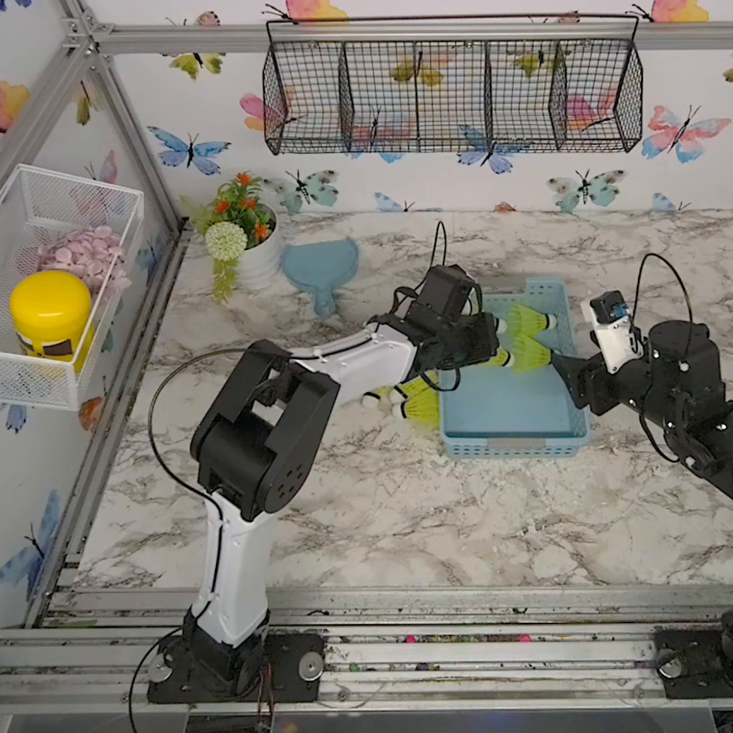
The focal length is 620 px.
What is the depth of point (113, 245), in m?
0.72
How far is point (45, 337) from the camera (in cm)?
64.6
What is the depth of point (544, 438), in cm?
85.8
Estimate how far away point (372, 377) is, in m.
0.66
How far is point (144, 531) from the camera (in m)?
0.86
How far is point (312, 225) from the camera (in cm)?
123.3
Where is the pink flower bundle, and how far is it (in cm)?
(98, 254), 70.5 cm
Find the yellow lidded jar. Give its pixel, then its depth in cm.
(50, 311), 64.1 cm
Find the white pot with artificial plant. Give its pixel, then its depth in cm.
(238, 229), 101.5 cm
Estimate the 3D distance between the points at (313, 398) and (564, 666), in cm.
51.2
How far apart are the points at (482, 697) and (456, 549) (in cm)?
17.0
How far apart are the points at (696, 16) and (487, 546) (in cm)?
84.1
